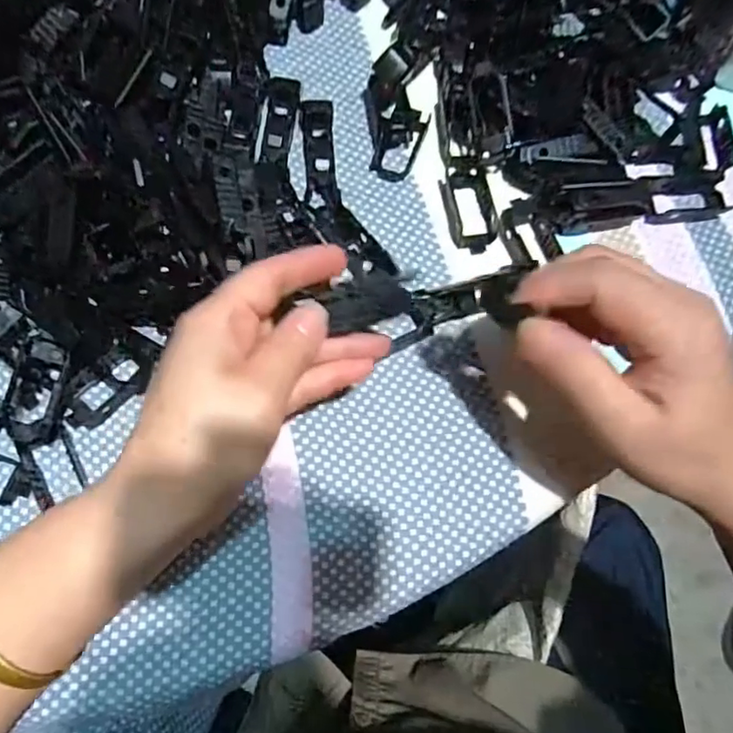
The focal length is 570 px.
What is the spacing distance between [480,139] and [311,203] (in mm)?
105

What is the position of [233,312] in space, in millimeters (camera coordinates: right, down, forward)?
(-50, -19, 213)

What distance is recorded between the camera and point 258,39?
0.353 meters

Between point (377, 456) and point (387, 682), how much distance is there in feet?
0.972

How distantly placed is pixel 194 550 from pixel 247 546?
2.4 cm

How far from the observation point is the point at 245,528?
0.262 m

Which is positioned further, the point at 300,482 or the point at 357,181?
the point at 357,181

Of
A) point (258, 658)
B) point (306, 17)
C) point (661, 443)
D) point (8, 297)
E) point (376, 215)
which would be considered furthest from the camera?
point (306, 17)

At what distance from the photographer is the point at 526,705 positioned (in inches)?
17.00

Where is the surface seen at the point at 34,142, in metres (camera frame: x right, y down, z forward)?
(-0.165, -0.110, 0.285)

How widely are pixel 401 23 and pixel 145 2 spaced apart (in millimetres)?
152

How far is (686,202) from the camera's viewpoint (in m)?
0.354

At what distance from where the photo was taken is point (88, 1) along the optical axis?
1.002 feet

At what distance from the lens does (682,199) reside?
35.5 centimetres

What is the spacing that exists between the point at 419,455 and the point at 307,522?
6.4 cm

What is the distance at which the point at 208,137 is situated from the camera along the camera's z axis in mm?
318

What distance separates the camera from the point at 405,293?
1.026 ft

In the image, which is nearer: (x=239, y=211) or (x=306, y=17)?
(x=239, y=211)

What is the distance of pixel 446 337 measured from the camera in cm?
30.9

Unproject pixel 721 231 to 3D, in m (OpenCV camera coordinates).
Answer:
(0.201, -0.075, 0.351)

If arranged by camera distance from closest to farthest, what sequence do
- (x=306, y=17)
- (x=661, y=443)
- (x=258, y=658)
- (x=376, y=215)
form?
(x=661, y=443), (x=258, y=658), (x=376, y=215), (x=306, y=17)

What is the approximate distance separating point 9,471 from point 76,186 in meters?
0.142
